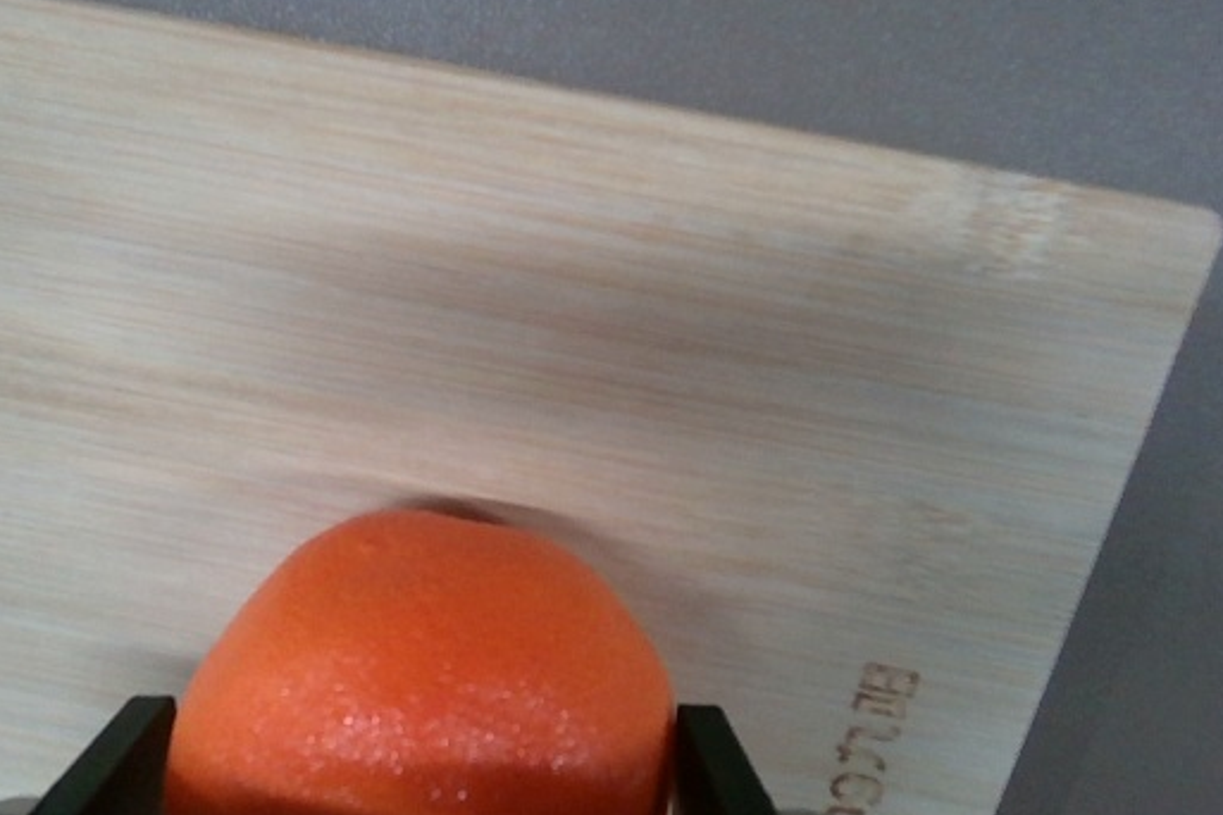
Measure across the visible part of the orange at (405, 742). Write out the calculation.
Actual size ~ 6.9 cm
Endpoints: (172, 742), (668, 742)
Size in pixels = 668 - 172 = 496 px
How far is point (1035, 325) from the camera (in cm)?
14.6
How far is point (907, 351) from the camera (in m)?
0.148
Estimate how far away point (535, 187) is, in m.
0.146
